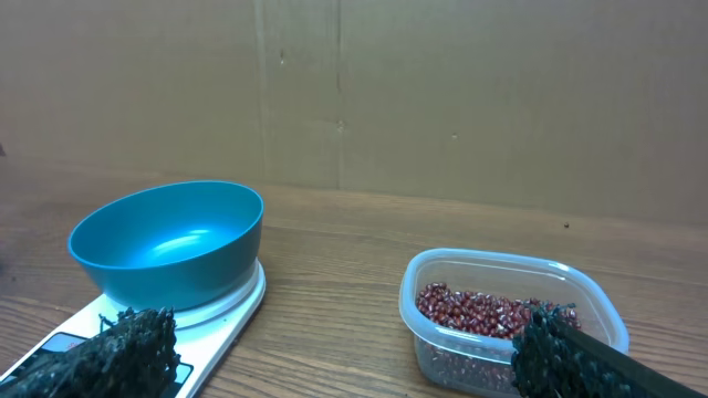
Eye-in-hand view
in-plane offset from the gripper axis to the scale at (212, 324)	left by 125 mm, down by 166 mm
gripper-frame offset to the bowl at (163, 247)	left by 209 mm, down by 142 mm, forward by 263 mm
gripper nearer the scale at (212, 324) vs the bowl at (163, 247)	the scale
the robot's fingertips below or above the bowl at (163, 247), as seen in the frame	below
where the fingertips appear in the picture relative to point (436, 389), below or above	above
